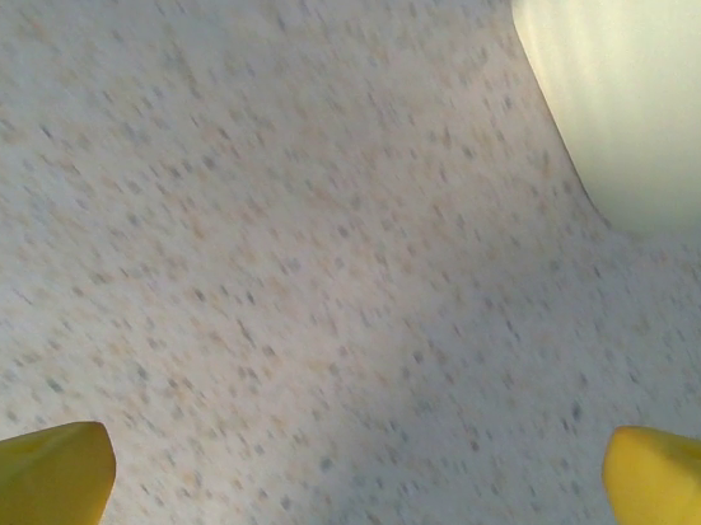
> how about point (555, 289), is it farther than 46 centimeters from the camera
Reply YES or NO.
NO
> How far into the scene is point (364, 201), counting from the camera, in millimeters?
approximately 180 millimeters
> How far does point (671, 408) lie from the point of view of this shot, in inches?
approximately 7.4 inches
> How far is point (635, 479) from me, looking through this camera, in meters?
approximately 0.083 meters
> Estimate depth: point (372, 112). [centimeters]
approximately 18.2 centimeters
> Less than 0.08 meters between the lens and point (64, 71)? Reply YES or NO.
NO
